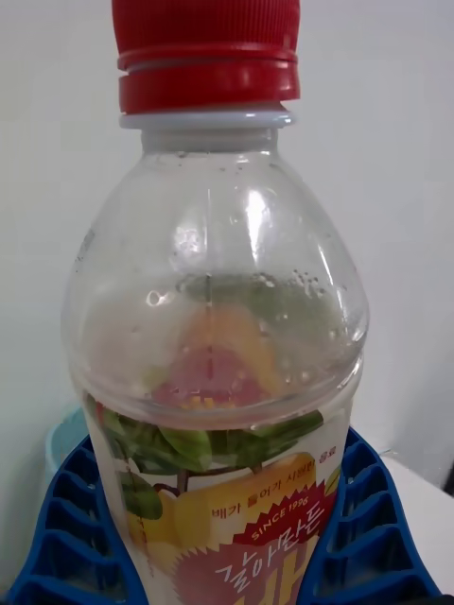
camera depth of the spot at pixel (403,373): 816 millimeters
d(the spot at pixel (432,213), the spot at pixel (423,231)): 36 millimeters
distance from camera to the spot at pixel (100,61): 286 millimeters
the spot at pixel (323,205) vs the spot at pixel (392,320) nearer: the spot at pixel (323,205)
which nearer the spot at pixel (338,25) vs the spot at pixel (423,231): the spot at pixel (338,25)
the spot at pixel (432,213) z-depth: 671 millimeters
range the spot at pixel (338,25) to the spot at pixel (100,61): 281 millimeters
